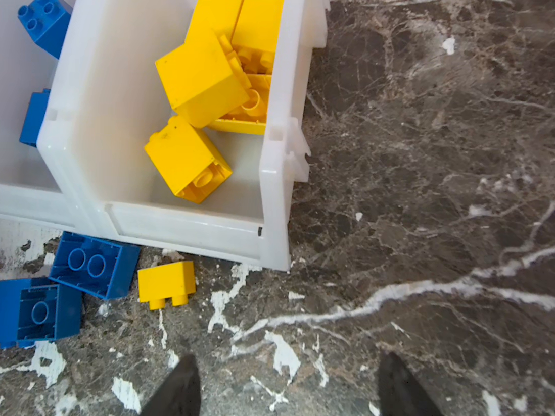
**Suppose the lens faces north horizontally: is the bins at (187, 237) more to the east or west of the image centre?**
West.

**Which way, right or left, should you tell someone standing in front of the camera and facing it to turn so the bins at (187, 237) is straight ahead?**
Right.

**If this image is rotated 90 degrees clockwise, would the marble at (540, 139) end up above or below the gripper?**
Below.

**Is the gripper's horizontal pixel coordinate smaller or larger than the marble at (540, 139)'s, when x is measured from the left edge of the camera image?**
Smaller.

